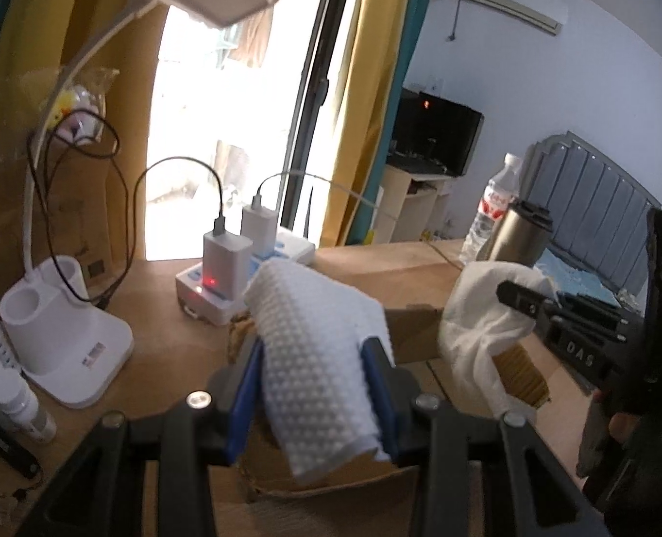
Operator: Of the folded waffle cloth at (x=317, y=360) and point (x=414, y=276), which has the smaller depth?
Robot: The folded waffle cloth at (x=317, y=360).
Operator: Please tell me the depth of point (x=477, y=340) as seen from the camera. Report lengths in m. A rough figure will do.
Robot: About 0.20 m.
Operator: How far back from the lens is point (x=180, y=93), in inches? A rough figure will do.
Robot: About 46 in.
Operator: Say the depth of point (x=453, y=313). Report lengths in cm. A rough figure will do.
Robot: About 23 cm.
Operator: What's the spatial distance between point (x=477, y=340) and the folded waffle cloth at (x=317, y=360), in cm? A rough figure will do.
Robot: About 16 cm.
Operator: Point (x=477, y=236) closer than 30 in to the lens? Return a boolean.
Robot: True
